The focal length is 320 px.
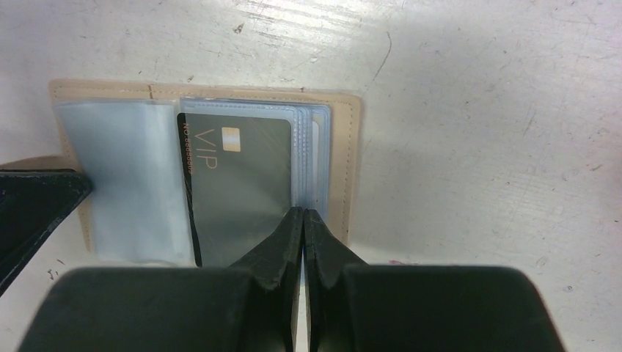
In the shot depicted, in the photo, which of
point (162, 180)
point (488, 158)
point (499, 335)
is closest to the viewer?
point (499, 335)

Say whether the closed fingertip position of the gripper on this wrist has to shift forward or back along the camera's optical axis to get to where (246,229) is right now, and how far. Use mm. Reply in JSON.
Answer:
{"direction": "forward", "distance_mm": 22}

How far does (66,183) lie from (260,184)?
0.102 metres

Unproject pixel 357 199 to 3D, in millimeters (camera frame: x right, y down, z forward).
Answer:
(25, 12, 160)

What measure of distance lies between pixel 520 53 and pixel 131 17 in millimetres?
170

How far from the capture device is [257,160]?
15.6 cm

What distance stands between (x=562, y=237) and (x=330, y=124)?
12.4 centimetres

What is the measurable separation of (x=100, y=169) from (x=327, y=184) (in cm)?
12.6

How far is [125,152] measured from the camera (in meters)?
0.169

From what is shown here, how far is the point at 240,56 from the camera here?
14.5 centimetres

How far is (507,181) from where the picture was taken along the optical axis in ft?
0.478

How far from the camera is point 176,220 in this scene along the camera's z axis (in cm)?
17.8

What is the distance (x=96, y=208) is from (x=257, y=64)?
130 mm

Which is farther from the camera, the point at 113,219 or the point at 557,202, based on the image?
the point at 113,219

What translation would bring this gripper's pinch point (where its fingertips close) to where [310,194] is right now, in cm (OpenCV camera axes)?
(0.4, -0.9, 0.9)

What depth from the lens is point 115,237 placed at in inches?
7.53

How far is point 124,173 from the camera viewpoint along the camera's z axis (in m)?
0.173

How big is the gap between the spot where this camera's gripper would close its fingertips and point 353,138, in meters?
0.043

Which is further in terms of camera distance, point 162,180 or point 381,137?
point 162,180

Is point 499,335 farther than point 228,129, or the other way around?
point 228,129

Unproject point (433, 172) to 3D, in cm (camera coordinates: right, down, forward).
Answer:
(5.9, -0.1, 15.0)

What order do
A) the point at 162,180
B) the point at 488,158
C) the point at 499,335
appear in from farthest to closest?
the point at 162,180
the point at 488,158
the point at 499,335

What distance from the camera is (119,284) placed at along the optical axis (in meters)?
0.031

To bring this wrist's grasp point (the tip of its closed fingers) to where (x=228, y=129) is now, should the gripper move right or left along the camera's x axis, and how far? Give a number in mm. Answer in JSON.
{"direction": "left", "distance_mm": 36}

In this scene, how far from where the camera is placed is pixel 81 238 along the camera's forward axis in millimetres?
200

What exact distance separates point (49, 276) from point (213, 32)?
0.205m

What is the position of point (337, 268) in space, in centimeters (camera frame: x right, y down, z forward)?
(0.7, 2.3, 7.8)
